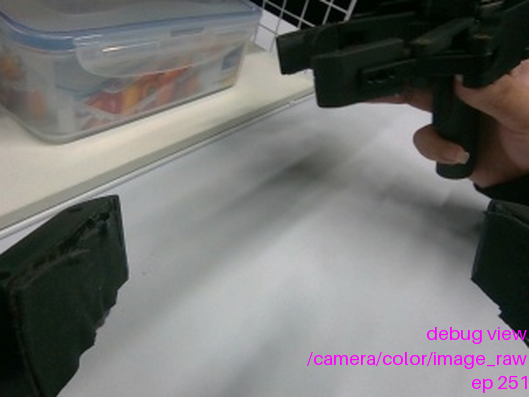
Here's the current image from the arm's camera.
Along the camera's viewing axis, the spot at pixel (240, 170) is 11 inches out.
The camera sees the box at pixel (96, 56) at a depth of 8 inches.
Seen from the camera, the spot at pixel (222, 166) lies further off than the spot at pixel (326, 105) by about 4 inches.
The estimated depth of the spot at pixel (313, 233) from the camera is 10 inches.
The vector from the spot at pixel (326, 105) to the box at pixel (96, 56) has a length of 5 inches.
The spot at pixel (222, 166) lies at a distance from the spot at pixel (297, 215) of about 3 inches.
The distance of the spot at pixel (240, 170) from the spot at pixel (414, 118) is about 11 inches.
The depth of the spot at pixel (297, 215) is 10 inches.
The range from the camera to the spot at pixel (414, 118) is 17 inches.
